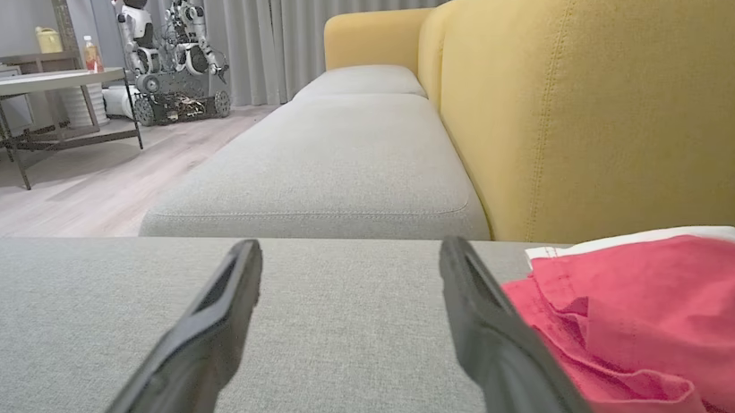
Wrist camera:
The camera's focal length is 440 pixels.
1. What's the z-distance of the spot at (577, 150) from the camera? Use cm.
54.1
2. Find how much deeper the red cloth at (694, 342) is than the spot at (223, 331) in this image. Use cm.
10.6
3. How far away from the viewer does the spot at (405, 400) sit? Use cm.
25.3
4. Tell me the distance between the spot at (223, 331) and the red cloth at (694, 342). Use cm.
19.6
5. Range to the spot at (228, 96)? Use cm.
354.4
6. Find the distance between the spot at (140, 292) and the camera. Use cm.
36.9
